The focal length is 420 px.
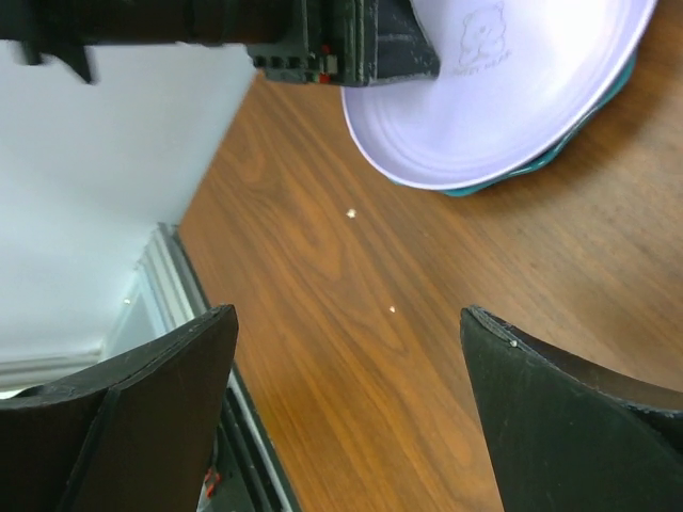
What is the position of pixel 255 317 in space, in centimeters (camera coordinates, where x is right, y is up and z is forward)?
(-9.6, -5.6, 42.8)

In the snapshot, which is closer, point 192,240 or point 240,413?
point 240,413

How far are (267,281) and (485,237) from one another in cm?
22.8

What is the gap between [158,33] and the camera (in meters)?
0.196

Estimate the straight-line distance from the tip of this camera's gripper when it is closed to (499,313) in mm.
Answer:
146

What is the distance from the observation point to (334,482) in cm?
34.4

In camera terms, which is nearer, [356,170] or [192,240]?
[356,170]

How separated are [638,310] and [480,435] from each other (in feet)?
0.388

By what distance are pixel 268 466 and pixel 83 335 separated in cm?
44.2

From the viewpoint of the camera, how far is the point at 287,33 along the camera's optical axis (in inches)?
9.05

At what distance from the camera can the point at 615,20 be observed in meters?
0.212

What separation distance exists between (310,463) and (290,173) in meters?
0.264

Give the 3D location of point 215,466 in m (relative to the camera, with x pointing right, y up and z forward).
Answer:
(-0.140, -0.212, 0.433)

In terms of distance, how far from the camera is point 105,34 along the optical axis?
0.603 feet

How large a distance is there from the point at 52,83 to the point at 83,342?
0.439m

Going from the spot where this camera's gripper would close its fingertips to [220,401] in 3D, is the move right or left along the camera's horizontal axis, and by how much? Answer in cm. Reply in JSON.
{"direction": "left", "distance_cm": 4.0}

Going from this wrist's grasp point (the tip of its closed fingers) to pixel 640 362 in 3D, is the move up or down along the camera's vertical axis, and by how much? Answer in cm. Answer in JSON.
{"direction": "down", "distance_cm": 3.2}

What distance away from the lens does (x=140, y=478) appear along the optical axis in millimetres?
83

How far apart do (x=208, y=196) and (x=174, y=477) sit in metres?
0.445

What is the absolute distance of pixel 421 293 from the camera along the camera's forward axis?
0.299 metres

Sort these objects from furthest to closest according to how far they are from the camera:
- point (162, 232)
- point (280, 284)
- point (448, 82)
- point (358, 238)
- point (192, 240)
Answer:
1. point (162, 232)
2. point (192, 240)
3. point (280, 284)
4. point (358, 238)
5. point (448, 82)

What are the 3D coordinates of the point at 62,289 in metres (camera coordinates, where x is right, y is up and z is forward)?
(-0.399, -0.037, 0.576)

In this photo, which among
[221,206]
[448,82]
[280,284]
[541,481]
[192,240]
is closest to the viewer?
[541,481]

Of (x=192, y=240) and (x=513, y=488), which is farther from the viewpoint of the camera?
(x=192, y=240)

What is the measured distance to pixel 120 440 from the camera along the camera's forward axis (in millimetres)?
76

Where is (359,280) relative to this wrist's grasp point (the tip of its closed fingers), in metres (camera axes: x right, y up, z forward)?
(0.009, 0.004, 0.188)

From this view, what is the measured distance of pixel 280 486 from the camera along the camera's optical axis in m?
0.391
